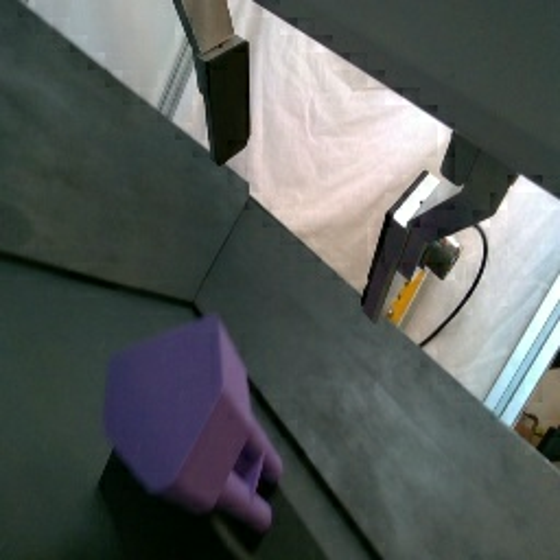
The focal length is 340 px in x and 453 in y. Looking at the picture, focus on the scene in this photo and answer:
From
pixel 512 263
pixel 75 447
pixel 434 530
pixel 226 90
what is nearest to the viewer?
pixel 226 90

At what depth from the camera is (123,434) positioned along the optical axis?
5.29 inches

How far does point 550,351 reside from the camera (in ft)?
1.428

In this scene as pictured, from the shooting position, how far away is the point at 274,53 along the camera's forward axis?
798mm

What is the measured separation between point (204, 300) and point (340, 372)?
0.214 metres

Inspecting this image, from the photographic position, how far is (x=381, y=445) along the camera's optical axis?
15.31 inches

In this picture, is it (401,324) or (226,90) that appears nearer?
(226,90)

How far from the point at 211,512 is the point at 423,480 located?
0.287 metres

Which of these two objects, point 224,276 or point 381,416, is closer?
point 381,416

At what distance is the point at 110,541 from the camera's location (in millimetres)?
195

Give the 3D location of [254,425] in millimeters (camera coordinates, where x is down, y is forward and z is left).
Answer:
(63, 201, 11)

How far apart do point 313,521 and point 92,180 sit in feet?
1.213

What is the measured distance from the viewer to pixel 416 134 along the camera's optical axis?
59.9 centimetres

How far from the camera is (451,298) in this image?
1.783ft

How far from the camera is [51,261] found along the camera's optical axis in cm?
35.2

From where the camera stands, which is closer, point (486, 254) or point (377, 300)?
point (377, 300)

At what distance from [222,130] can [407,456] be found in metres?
0.352

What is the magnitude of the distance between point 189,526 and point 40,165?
1.072ft

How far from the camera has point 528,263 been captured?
488 mm

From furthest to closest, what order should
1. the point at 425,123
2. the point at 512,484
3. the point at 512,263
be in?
the point at 425,123 > the point at 512,263 > the point at 512,484

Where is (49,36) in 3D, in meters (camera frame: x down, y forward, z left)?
(-0.205, 0.377, 0.249)

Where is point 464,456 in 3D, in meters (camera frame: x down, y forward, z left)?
(0.147, 0.382, -0.216)

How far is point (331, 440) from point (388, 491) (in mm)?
70
